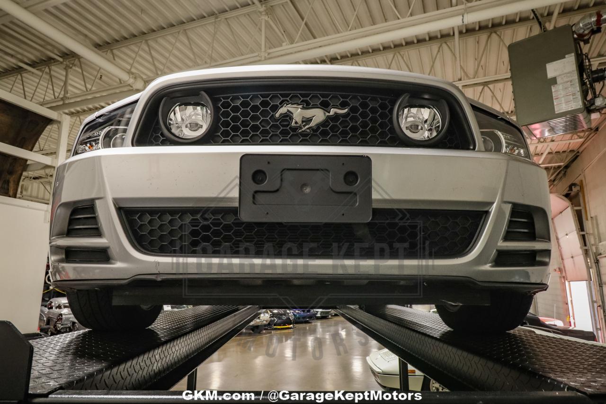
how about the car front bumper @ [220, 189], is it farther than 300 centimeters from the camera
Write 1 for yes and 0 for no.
0
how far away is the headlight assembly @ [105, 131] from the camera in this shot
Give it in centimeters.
182.5 centimeters
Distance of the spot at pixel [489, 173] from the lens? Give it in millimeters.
1637 millimeters
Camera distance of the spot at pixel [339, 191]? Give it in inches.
62.8 inches
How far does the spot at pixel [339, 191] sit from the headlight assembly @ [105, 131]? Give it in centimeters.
94.0 centimeters
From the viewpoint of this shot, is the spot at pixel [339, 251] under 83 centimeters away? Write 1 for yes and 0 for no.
0
